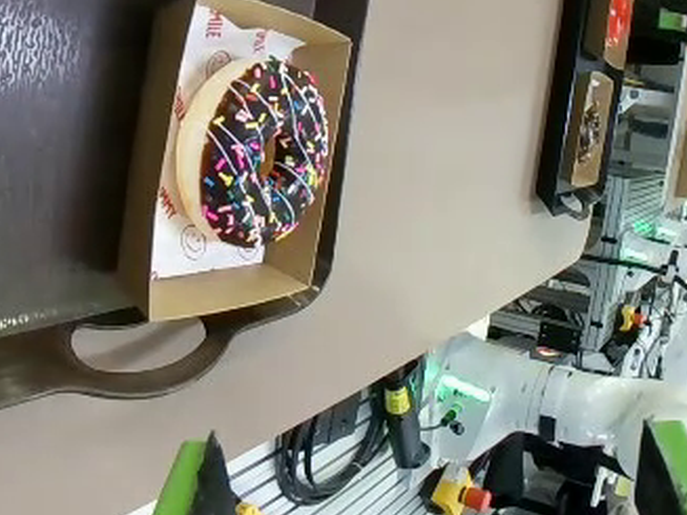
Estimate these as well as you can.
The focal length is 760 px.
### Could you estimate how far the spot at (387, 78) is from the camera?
~54.5 cm.

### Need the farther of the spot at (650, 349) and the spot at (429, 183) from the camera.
The spot at (650, 349).

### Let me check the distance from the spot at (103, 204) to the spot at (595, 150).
~79.5 cm.

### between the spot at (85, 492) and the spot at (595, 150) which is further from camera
The spot at (595, 150).

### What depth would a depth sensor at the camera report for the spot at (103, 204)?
~33.8 cm.

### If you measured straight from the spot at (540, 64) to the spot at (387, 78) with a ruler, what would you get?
~36.3 cm.

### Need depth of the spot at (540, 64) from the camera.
~83.7 cm.

